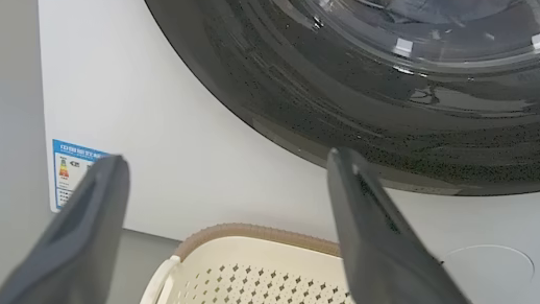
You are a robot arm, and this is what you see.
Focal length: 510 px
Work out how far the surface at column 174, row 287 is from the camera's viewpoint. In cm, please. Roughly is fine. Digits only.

43

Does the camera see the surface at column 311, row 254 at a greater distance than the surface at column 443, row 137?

Yes.

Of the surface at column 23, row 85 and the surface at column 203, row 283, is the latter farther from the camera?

No.

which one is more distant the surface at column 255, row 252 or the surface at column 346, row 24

surface at column 255, row 252

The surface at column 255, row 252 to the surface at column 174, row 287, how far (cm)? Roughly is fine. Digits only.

8

